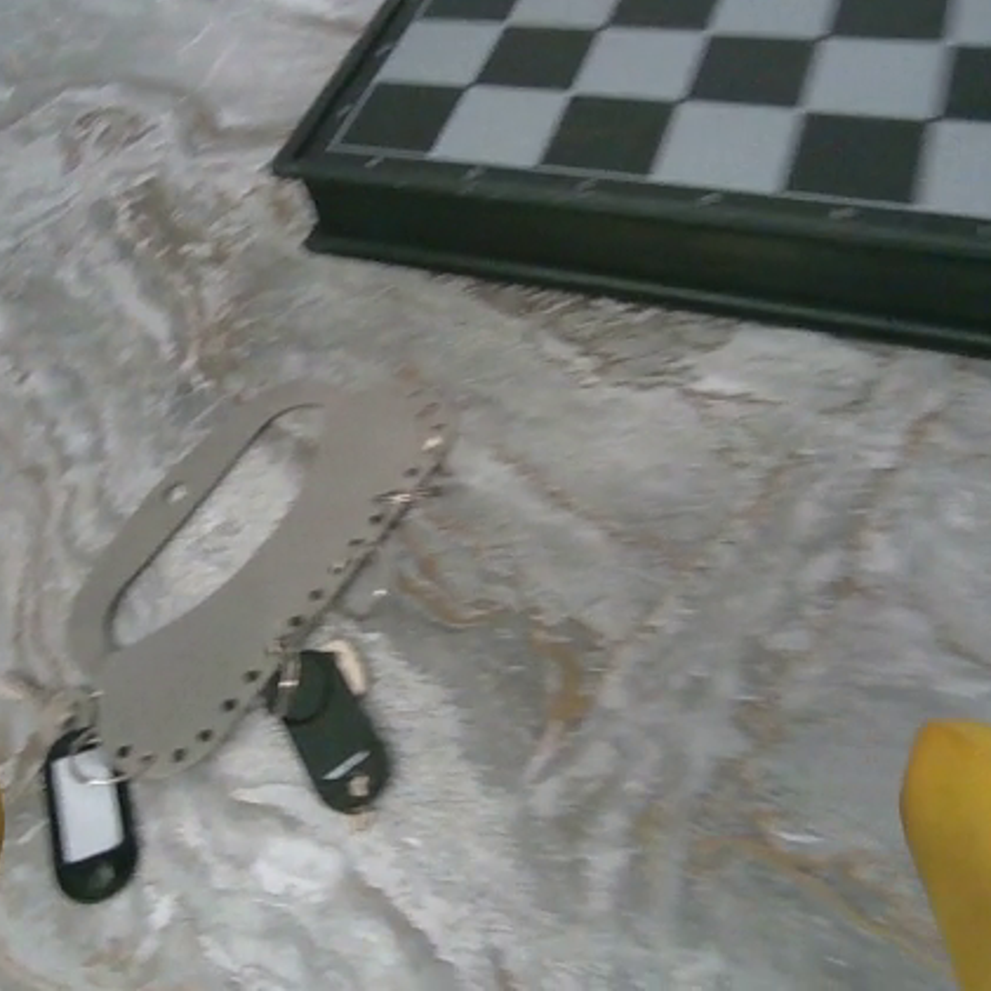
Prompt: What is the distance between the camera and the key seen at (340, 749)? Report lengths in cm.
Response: around 25.0 cm

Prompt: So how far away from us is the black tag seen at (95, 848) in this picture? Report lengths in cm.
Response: around 24.9 cm

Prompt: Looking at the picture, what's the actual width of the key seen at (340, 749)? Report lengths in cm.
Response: around 2.1 cm

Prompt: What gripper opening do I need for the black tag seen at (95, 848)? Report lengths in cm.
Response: around 2.3 cm

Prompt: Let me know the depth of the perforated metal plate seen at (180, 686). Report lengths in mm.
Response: around 272 mm

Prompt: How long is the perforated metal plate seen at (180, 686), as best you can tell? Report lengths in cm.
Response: around 13.4 cm

